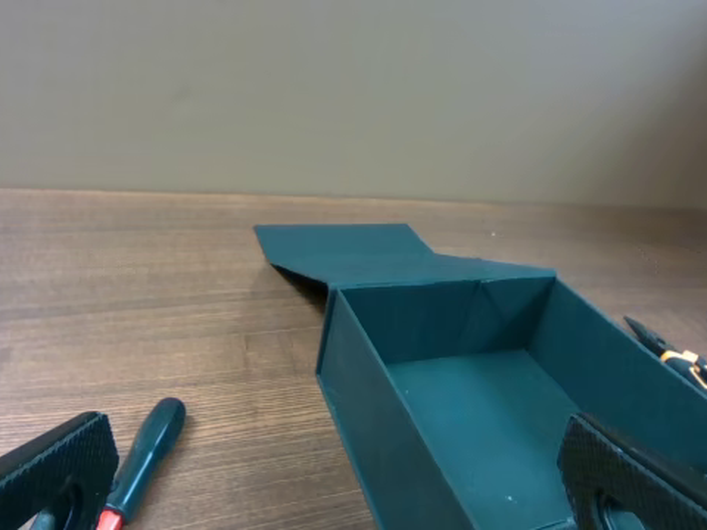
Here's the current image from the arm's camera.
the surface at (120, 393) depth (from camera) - 12 in
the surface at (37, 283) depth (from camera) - 15 in
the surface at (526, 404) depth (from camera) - 15 in
